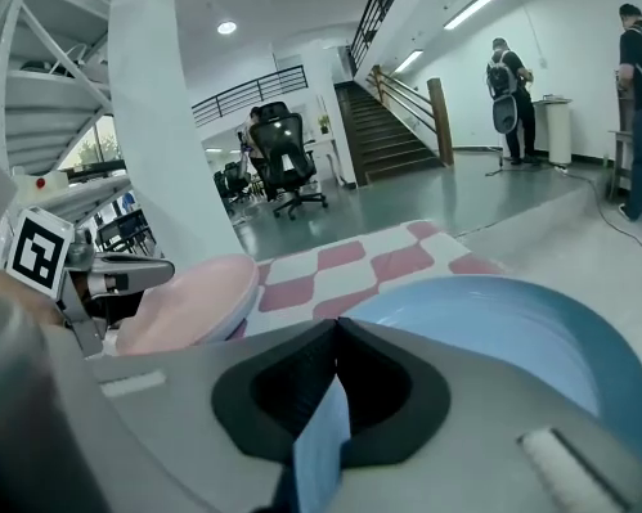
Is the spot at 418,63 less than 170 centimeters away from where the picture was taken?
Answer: no
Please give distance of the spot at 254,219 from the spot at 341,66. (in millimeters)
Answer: 6127 millimeters
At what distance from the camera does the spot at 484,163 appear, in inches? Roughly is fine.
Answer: 72 inches
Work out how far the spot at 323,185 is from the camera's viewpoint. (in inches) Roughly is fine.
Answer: 126 inches
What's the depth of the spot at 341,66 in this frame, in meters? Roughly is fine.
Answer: 4.47 meters
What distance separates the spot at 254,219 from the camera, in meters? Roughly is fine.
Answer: 2.60 meters
